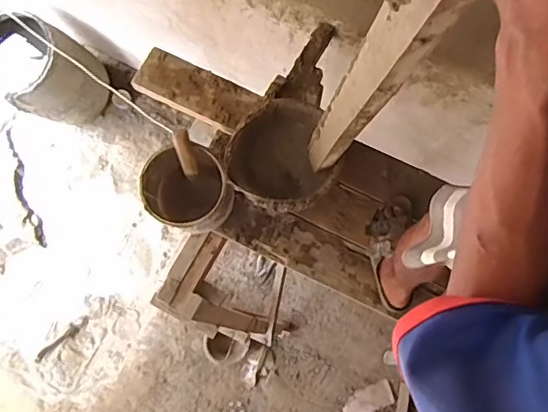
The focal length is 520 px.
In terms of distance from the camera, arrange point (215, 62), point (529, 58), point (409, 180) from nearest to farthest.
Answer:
point (529, 58)
point (409, 180)
point (215, 62)

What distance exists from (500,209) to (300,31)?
1365mm

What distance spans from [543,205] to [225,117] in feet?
3.671

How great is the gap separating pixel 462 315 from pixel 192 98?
3.728 ft

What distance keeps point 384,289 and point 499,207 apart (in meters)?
0.982

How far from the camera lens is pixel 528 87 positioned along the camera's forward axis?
0.871 ft

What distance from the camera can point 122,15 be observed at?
2336 millimetres

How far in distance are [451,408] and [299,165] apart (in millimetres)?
1004

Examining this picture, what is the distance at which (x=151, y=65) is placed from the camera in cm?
134.1

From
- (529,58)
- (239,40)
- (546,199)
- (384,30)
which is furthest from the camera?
(239,40)

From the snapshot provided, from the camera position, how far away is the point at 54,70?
2645 millimetres

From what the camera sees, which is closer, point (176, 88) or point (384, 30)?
point (384, 30)

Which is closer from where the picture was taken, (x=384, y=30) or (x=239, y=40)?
(x=384, y=30)

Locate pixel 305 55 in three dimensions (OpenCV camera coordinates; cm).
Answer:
(9.0, -42.3, 142.3)

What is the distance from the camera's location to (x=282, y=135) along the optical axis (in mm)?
1214

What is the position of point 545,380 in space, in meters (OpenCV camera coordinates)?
(0.132, 0.083, 0.252)

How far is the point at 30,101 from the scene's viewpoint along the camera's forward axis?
8.689ft

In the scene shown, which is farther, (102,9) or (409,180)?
(102,9)

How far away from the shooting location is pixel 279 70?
1.891 meters

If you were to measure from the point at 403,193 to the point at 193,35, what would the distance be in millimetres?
1250

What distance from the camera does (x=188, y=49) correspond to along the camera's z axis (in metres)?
2.373

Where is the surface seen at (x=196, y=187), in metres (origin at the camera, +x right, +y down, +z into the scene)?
(-0.177, -0.048, 1.234)

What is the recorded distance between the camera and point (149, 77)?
134.3 cm
